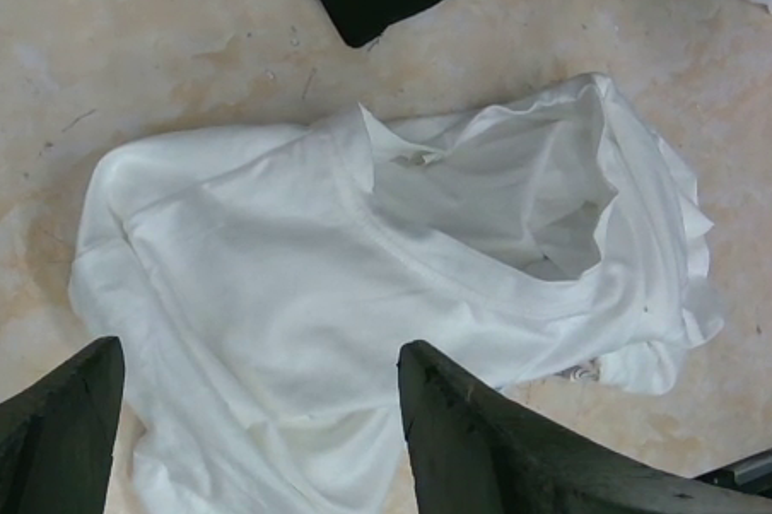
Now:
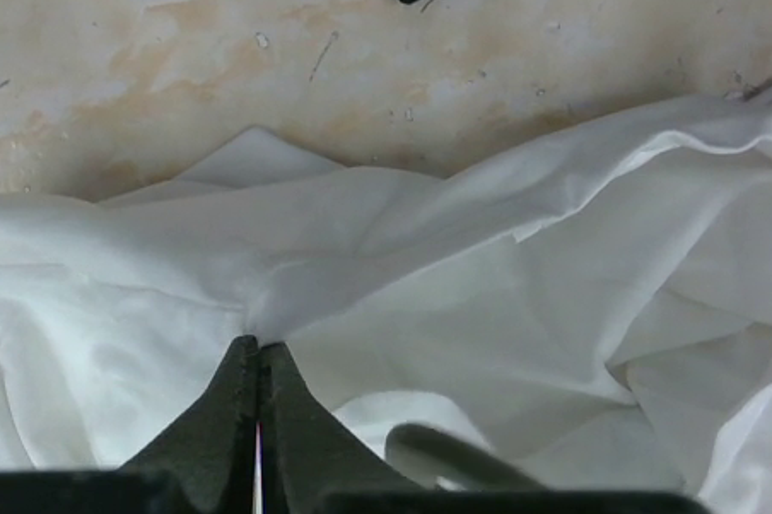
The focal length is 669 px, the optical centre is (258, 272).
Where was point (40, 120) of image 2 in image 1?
[121, 137]
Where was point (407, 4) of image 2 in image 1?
[356, 48]
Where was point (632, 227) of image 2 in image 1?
[512, 161]
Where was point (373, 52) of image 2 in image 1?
[338, 79]
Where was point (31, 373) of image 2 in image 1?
[179, 298]
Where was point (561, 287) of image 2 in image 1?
[485, 200]
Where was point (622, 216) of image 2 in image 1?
[504, 156]
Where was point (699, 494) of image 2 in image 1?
[594, 287]
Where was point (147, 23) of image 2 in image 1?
[194, 65]
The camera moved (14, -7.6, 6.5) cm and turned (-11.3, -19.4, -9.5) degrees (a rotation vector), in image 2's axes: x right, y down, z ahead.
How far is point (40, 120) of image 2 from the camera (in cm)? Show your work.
In image 1: (121, 137)
Lens distortion: small
Corrected for the turn = (121, 137) rotated by (11.3, 19.4, 9.5) degrees = (386, -10)
Disparity in x = 386 − 40 = 346 px
Pixels from centre = 386 − 258 = 128 px
Depth = (focal length × move right − pixels from centre × move ahead) ÷ disparity = (669 × 14 − 128 × 6.5) ÷ 346 = (9366 − 832) ÷ 346 = 8534 ÷ 346 = 24.7 cm
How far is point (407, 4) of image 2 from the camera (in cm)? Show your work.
In image 1: (356, 48)
Lens distortion: small
Corrected for the turn = (356, 48) rotated by (11.3, 19.4, 9.5) degrees = (693, -109)
Disparity in x = 693 − 407 = 286 px
Pixels from centre = 693 − 258 = 435 px
Depth = (focal length × move right − pixels from centre × move ahead) ÷ disparity = (669 × 14 − 435 × 6.5) ÷ 286 = (9366 − 2827.5) ÷ 286 = 6538.5 ÷ 286 = 22.9 cm
